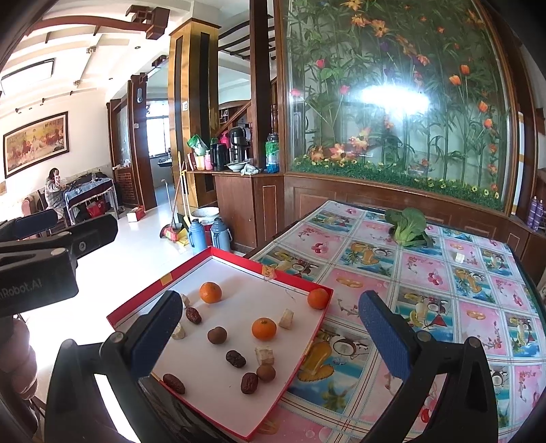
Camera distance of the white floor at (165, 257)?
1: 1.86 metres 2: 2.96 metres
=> 1
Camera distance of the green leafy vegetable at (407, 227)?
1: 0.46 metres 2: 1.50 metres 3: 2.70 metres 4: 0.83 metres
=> 1
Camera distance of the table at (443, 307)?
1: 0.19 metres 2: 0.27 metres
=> 2
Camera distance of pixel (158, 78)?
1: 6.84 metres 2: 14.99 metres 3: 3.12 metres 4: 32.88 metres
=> 3
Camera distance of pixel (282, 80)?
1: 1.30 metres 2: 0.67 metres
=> 1
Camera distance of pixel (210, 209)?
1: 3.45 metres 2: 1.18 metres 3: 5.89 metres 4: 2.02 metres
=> 4
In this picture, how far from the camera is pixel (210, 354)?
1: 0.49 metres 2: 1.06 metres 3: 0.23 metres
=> 3
